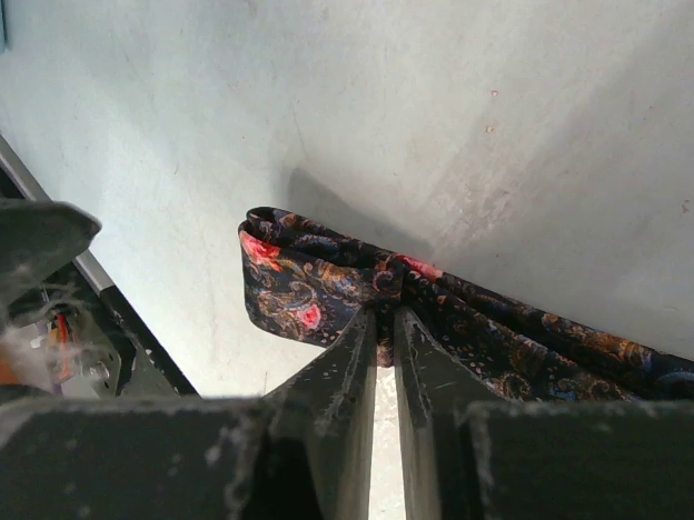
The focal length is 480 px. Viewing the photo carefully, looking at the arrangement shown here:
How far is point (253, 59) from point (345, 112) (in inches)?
1.62

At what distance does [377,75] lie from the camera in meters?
0.129

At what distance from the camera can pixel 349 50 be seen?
5.21 inches

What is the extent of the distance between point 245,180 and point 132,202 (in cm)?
9.4

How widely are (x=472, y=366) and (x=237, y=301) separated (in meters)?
0.144

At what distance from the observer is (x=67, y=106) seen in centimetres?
25.7

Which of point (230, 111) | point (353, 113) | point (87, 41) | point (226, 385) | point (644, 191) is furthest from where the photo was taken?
point (226, 385)

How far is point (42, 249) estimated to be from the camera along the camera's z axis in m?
0.147

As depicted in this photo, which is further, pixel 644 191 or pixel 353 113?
pixel 353 113

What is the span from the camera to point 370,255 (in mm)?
144

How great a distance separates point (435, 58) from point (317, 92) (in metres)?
0.042

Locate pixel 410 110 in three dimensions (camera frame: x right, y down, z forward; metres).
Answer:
(0.017, -0.040, 0.126)

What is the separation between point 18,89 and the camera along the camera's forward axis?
0.289m

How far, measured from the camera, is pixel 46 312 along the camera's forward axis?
33.8cm

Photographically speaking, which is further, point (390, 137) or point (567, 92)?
point (390, 137)

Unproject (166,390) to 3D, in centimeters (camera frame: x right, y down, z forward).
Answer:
(-11.0, 8.0, 30.1)

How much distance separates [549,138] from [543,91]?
0.010 m

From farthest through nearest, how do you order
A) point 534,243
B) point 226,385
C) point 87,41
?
point 226,385
point 87,41
point 534,243

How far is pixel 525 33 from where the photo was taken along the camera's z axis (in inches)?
3.98

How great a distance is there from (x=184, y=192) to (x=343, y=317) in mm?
106

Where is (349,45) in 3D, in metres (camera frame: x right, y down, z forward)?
(0.001, -0.059, 0.132)

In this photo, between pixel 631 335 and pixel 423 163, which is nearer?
pixel 631 335

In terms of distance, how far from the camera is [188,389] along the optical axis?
11.30 inches
